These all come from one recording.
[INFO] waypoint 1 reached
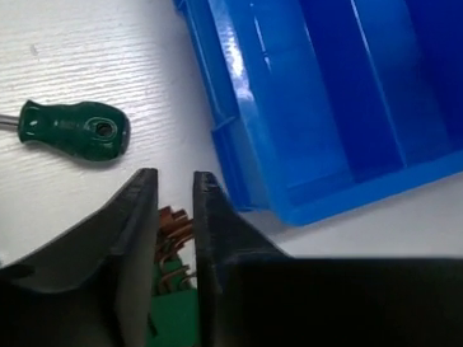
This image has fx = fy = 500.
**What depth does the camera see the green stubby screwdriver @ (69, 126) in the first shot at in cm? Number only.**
26.5

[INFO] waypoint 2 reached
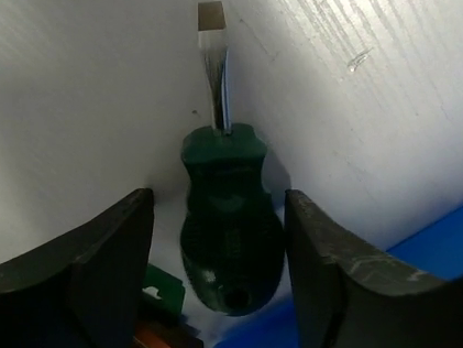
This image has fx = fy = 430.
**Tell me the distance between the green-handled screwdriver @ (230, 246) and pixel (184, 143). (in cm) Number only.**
3.3

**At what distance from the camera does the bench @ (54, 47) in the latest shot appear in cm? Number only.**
12.0

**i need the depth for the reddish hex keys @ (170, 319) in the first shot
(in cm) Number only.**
28.7

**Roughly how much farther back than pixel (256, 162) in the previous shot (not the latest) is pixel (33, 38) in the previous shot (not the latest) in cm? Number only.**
4.9

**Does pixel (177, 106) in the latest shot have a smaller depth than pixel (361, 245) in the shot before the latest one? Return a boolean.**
True

